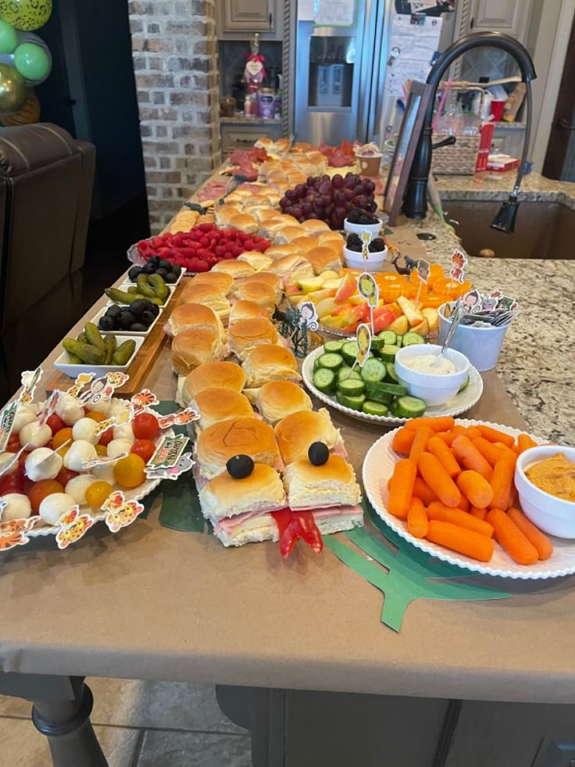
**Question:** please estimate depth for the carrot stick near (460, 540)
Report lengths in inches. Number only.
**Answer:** 35.9

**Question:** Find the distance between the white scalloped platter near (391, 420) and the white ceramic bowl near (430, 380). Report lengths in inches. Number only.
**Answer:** 3.0

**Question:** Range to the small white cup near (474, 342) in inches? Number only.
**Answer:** 49.3

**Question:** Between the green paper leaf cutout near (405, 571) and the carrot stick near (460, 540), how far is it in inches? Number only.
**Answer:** 2.8

